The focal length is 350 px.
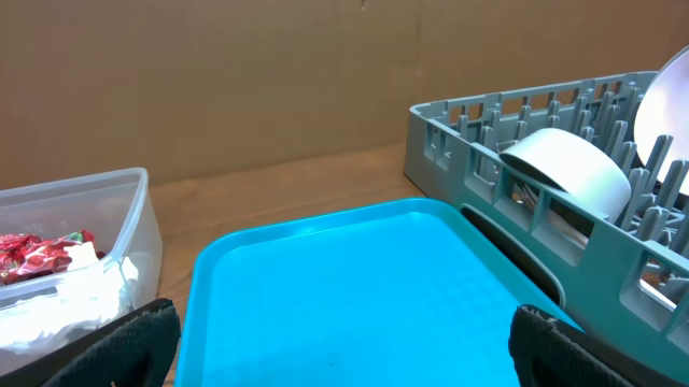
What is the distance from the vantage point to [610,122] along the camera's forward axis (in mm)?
578

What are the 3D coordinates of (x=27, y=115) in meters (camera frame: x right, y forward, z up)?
(-0.457, 0.497, 0.114)

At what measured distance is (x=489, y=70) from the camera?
2.162 feet

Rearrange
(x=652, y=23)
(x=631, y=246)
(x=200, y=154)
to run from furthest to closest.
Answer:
1. (x=652, y=23)
2. (x=200, y=154)
3. (x=631, y=246)

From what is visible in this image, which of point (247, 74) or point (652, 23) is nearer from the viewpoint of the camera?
point (247, 74)

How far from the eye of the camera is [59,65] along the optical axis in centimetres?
48.0

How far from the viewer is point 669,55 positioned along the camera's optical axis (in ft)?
2.497

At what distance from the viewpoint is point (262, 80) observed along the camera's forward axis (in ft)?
1.831

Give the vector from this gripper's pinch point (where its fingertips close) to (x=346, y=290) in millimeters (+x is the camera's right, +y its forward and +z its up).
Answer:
(1, 241, -59)

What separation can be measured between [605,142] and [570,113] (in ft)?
0.312

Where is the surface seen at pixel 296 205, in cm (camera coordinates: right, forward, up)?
(-6.8, 48.8, -1.6)

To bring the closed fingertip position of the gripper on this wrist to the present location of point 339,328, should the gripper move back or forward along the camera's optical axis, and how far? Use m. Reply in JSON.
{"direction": "forward", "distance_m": 0.203}

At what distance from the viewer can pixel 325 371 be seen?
0.869 ft

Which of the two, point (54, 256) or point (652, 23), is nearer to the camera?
point (54, 256)

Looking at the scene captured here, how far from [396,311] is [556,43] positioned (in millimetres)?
649

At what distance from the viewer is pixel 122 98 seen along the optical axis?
20.39 inches

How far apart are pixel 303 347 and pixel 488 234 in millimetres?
222

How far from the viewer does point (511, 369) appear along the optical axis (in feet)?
0.836

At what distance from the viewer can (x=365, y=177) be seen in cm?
55.2

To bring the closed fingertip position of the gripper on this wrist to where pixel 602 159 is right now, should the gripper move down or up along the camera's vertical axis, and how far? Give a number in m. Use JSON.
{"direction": "up", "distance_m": 0.062}

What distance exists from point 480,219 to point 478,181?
4.2cm

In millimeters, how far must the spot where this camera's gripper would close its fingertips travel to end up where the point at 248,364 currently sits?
219

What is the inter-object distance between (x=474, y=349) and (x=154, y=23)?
56.0 centimetres

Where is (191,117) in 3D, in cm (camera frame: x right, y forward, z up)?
(-24.6, 55.5, 12.2)

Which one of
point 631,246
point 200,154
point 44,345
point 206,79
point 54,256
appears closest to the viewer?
point 631,246

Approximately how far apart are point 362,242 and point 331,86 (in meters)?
0.308

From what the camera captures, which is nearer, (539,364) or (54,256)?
(539,364)
